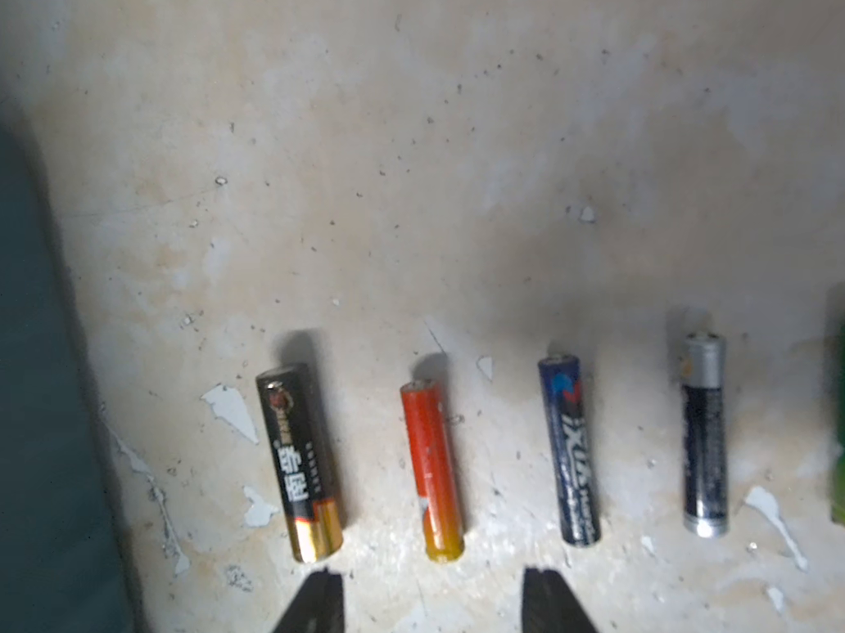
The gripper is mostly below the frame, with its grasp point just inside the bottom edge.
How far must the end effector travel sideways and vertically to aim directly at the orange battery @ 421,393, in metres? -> 0.002 meters to the left and 0.004 meters up, roughly.
